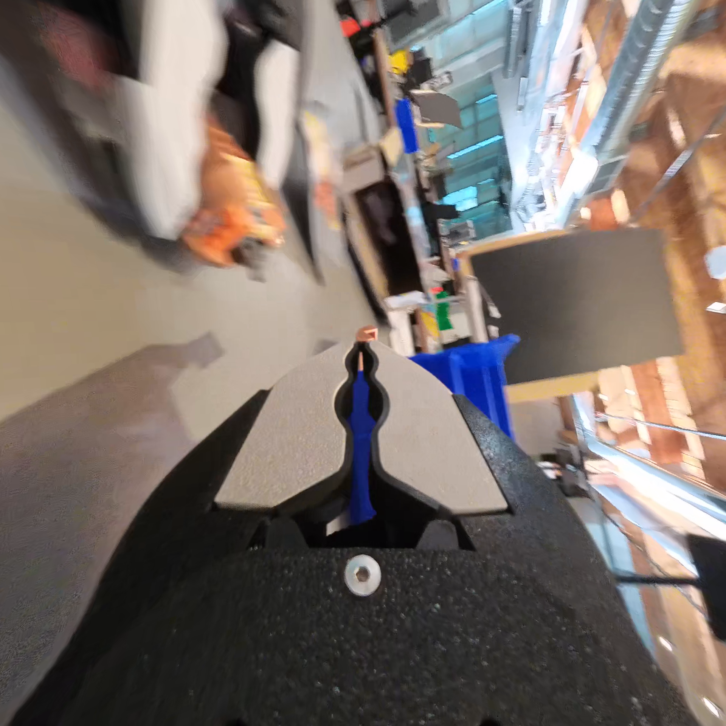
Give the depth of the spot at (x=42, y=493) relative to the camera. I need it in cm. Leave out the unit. 10.7
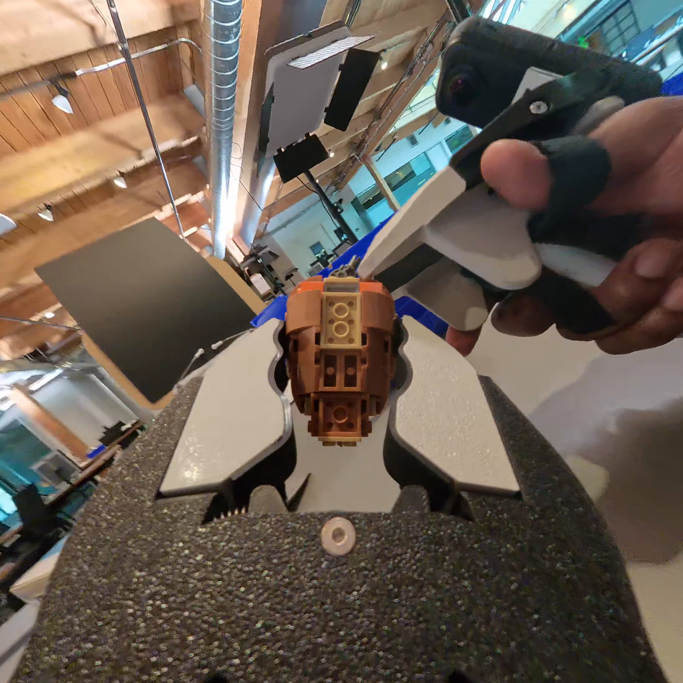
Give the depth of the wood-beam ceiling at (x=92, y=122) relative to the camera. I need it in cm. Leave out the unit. 278.1
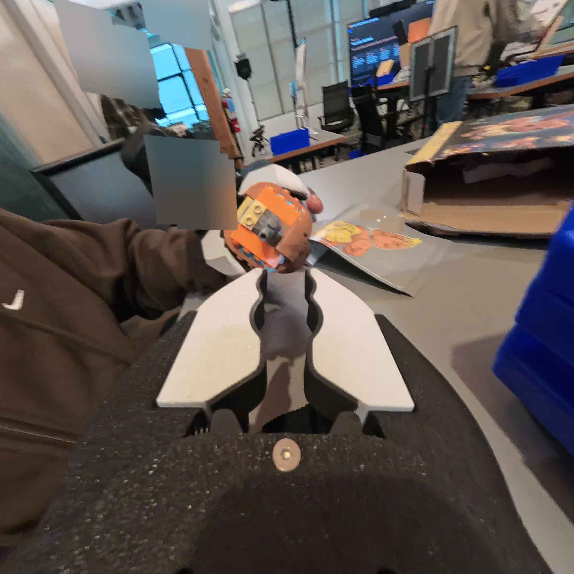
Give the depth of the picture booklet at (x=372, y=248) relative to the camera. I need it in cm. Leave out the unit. 31.1
